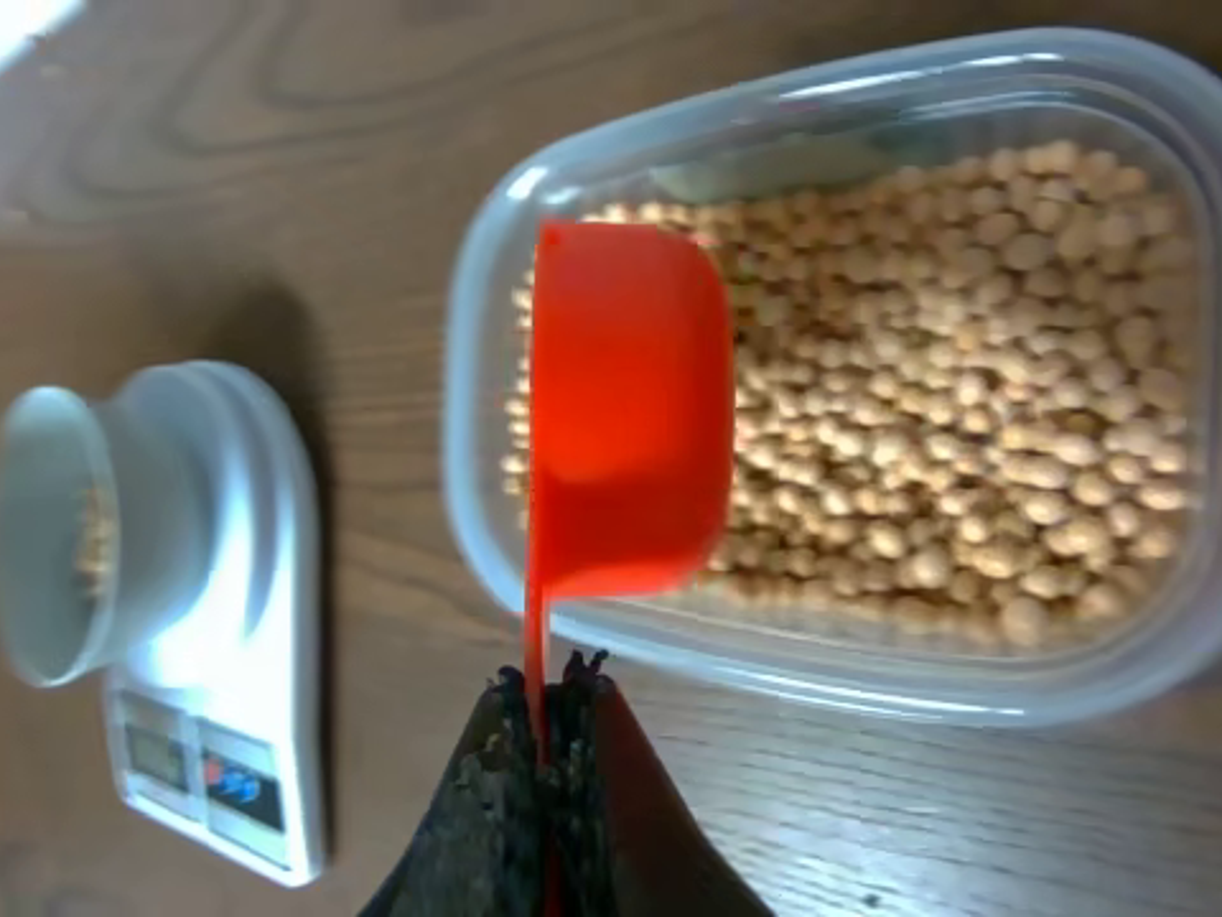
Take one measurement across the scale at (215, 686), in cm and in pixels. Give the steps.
Physical size: about 22.1 cm
Opposite edges: (206, 362), (215, 849)
Apparent size = sqrt((215 - 206)^2 + (849 - 362)^2) = 487 px
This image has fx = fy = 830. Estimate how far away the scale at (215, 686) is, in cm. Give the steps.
Depth = focal length * physical size / apparent size = 830 * 22.1 / 487 = 37.7 cm
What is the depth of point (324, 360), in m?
0.35
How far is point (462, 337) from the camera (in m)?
0.21
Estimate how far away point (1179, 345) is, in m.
0.14
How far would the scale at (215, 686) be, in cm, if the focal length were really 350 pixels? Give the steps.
Depth = focal length * physical size / apparent size = 350 * 22.1 / 487 = 15.9 cm
